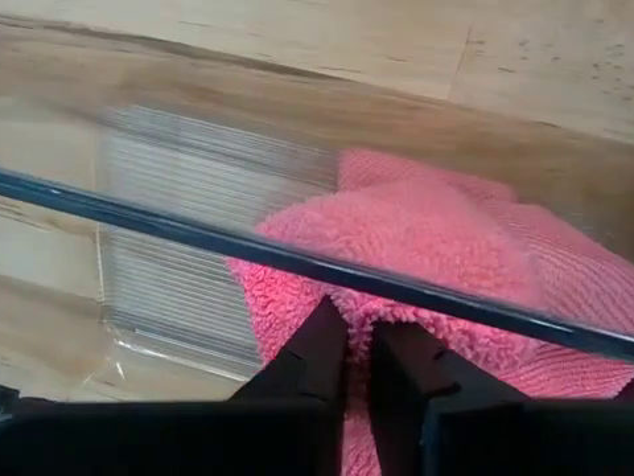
### Judge whether point [214, 202] lies more than 30 centimeters away from the camera. Reply YES or NO.
NO.

### Can you tell me which is farther away, point [107, 31] or point [89, 266]?
point [89, 266]

### Distance from camera to point [480, 156]: does it exceed 30 centimeters? Reply YES or NO.
NO.

### Could you estimate how far point [115, 156] is from the camera (centimetres)? Leave out the unit.
17.8

### i need the depth for point [406, 151]
Answer in centimetres. Leave out the unit.
15.4

